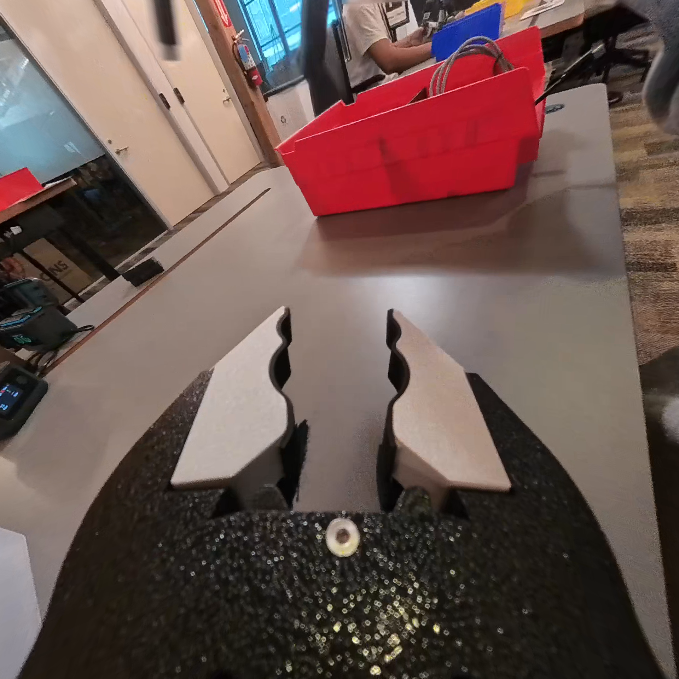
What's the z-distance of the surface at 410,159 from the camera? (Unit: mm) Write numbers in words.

three hundred eighteen millimetres

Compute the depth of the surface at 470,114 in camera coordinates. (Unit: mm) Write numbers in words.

two hundred sixty-five millimetres

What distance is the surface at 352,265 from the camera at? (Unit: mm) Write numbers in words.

three hundred fifteen millimetres

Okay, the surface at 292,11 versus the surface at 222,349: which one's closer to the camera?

the surface at 222,349

